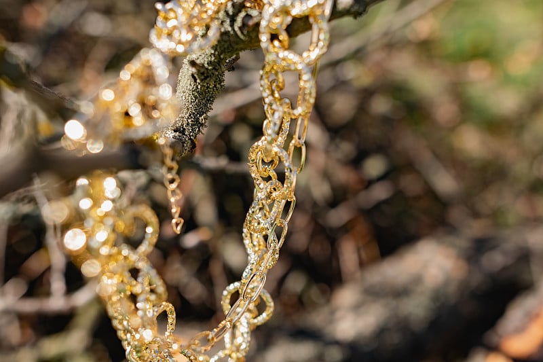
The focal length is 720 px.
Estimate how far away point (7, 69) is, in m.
0.272
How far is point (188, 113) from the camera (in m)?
0.295
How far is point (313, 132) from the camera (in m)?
0.629
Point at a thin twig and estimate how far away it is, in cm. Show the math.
Location: (51, 248)
Opposite edges: (36, 176), (62, 295)
Size in the image = sqrt((62 - 36)^2 + (295 - 176)^2) = 122 px
True size ≈ 8.0 cm
Depth = focal length * true size / size in the image = 720 * 8.0 / 122 = 47.2 cm
